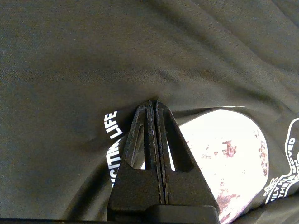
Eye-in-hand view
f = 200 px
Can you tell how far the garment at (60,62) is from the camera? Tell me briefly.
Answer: 88 mm or so.
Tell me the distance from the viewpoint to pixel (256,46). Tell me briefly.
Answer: Roughly 148 mm from the viewpoint.
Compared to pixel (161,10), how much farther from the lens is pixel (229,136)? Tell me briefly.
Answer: Approximately 50 mm.
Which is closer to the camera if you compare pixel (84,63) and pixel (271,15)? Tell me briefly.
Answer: Going with pixel (84,63).
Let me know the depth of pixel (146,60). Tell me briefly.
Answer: Somewhere near 106 mm.
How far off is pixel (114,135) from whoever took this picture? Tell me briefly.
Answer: 110 mm.
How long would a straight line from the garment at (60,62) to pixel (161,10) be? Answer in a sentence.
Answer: It comes to 56 mm.
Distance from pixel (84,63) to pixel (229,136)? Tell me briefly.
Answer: ~115 mm
